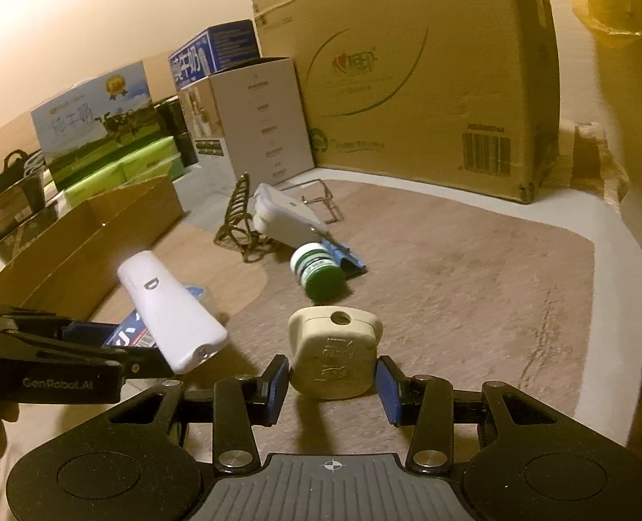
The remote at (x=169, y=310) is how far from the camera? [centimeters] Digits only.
17.1

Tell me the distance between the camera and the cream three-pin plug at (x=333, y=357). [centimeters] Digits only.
13.1

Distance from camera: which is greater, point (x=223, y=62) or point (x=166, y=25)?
point (x=166, y=25)

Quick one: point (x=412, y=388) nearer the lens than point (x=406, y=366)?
yes

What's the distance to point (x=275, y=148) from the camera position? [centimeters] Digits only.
44.0

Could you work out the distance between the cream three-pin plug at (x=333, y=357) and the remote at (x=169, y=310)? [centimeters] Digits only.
9.9

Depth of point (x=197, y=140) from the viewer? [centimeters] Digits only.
45.6

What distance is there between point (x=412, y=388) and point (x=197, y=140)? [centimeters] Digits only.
47.7

